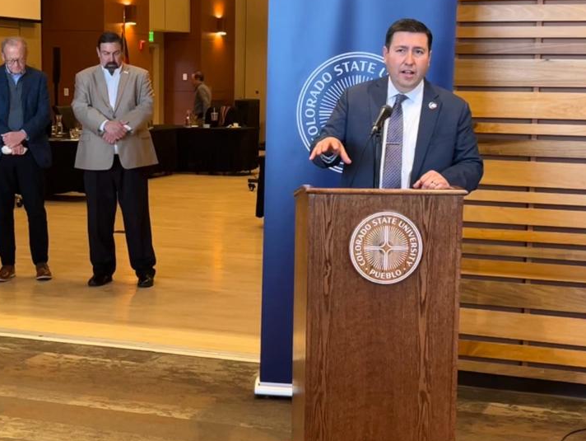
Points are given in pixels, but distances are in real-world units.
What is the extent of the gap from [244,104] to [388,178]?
13704mm

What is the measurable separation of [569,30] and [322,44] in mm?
1080

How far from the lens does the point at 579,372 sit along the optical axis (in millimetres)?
4589

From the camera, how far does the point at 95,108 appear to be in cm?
654

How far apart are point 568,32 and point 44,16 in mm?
14344

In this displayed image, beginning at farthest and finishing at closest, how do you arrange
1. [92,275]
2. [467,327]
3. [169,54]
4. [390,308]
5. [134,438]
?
[169,54]
[92,275]
[467,327]
[134,438]
[390,308]

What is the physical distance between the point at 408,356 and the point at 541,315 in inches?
65.5

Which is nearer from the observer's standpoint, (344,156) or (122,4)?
(344,156)

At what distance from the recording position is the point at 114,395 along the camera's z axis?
444 centimetres

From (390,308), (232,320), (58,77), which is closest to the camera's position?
(390,308)

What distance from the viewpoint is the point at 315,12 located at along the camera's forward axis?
4.25 meters

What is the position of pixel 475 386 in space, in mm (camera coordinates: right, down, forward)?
(820, 744, 4761)

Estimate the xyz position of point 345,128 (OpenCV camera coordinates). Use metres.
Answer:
(0.18, -0.33, 3.72)

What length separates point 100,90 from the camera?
6545 mm

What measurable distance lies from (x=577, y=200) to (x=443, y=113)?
1151 millimetres

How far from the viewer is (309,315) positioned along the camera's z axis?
10.3 ft

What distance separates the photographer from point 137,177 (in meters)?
6.57

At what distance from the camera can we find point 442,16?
13.9 ft

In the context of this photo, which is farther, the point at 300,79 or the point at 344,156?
the point at 300,79

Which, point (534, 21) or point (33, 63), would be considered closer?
point (534, 21)

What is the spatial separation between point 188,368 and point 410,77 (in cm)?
201

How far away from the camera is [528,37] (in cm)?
454

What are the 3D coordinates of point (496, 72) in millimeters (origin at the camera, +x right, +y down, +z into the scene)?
(881, -641, 4582)
